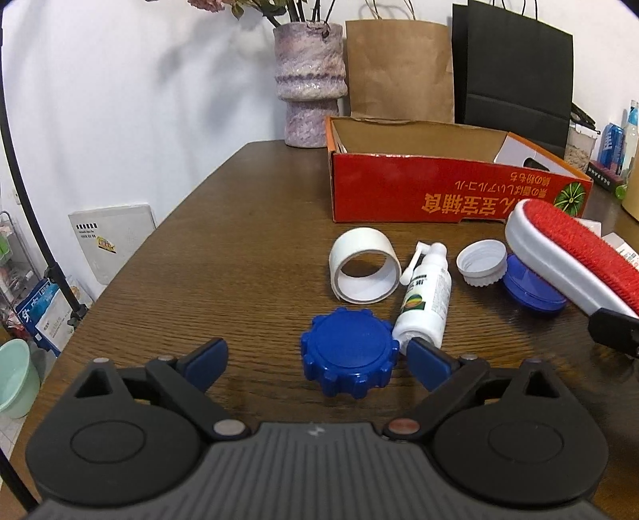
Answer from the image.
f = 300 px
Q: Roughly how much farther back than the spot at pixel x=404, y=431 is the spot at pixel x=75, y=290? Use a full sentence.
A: The distance from the camera to the spot at pixel x=75, y=290 exceeds that to the spot at pixel x=404, y=431 by 35.5 inches.
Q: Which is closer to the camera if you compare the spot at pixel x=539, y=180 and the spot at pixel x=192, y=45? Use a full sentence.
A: When the spot at pixel x=539, y=180 and the spot at pixel x=192, y=45 are compared by distance to the camera, the closer is the spot at pixel x=539, y=180.
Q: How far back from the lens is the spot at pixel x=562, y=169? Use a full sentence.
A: The z-distance from the camera to the spot at pixel x=562, y=169 is 11.4 inches.
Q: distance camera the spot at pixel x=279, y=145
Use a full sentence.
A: Measured from the camera, the spot at pixel x=279, y=145 is 22.1 inches away.
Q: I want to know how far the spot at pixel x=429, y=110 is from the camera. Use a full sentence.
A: From the viewpoint of this photo, the spot at pixel x=429, y=110 is 18.8 inches away.
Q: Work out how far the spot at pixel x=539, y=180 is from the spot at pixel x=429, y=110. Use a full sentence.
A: The spot at pixel x=429, y=110 lies at a distance from the spot at pixel x=539, y=180 of about 12.3 inches.
